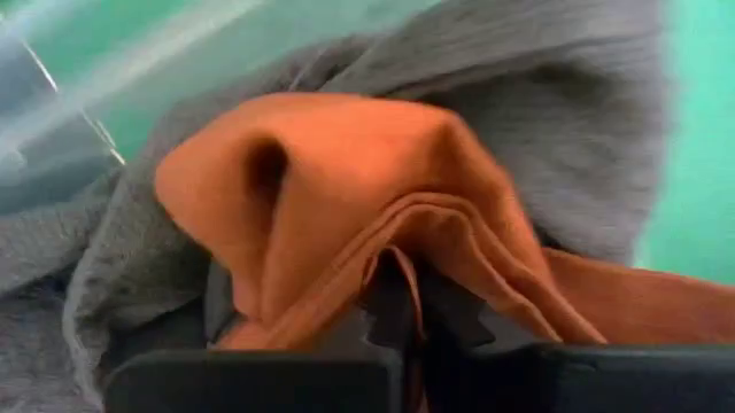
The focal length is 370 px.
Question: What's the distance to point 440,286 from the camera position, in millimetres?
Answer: approximately 83 mm

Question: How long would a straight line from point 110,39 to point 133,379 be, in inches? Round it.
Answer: approximately 9 in

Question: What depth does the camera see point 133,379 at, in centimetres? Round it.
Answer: approximately 3 cm

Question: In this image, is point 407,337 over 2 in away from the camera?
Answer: yes

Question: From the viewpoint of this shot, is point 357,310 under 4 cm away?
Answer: no

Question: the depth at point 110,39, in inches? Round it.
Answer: approximately 8 in

